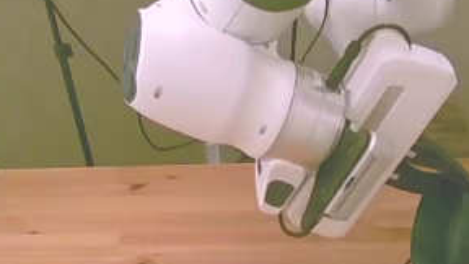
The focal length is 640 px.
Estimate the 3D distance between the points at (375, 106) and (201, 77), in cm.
14.9
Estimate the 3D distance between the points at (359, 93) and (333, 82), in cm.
2.4
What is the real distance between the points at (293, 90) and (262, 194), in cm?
10.5
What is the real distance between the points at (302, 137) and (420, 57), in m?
0.114
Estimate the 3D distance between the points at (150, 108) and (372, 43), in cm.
18.1
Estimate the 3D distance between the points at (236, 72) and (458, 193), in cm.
25.2
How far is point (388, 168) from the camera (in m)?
0.575
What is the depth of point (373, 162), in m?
0.568
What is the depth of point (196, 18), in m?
0.514
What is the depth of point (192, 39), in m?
0.480
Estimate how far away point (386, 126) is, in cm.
54.4
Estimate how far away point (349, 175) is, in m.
0.576
